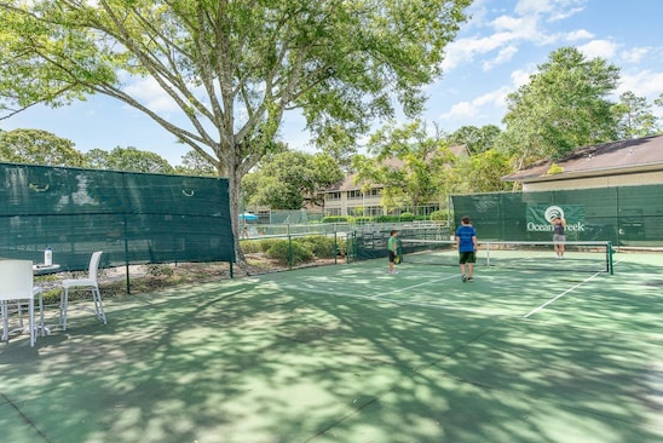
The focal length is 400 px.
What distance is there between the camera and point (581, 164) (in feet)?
75.4

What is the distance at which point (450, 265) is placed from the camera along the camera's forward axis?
13950mm

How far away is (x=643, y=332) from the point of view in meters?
5.81

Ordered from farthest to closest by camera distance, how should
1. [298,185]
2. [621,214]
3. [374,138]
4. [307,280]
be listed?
[298,185] > [374,138] > [621,214] > [307,280]

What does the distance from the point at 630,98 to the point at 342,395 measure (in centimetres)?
5667

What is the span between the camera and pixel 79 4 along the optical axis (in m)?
11.9

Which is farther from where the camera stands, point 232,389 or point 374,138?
point 374,138

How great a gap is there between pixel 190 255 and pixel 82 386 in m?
6.71

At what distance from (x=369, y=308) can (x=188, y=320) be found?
11.1 feet

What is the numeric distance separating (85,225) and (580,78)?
30.9 meters

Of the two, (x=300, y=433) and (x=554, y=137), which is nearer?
(x=300, y=433)

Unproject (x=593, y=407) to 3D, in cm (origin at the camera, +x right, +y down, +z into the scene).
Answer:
(233, 165, 357)

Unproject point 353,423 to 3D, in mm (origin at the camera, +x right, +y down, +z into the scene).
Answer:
(185, 1695, 3341)

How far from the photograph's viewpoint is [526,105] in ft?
95.3

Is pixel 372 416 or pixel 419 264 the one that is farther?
pixel 419 264

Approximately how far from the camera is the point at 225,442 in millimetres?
3065

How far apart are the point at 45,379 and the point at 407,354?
4.23 meters

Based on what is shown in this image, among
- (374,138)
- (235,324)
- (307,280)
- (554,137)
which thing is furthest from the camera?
(374,138)

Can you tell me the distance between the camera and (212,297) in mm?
9102

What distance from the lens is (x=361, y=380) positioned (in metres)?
4.22

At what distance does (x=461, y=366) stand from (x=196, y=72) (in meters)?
15.4

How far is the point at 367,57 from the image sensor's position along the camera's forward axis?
14.8 meters

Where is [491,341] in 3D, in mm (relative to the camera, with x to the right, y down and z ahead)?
(2184, 1644, 5456)
